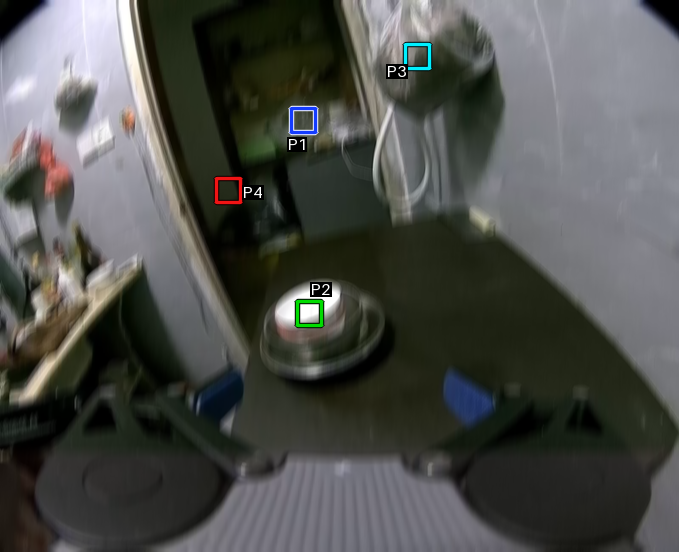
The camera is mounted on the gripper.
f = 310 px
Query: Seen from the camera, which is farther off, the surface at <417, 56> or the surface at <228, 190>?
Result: The surface at <228, 190>
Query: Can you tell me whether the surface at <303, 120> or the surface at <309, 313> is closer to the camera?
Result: The surface at <309, 313>
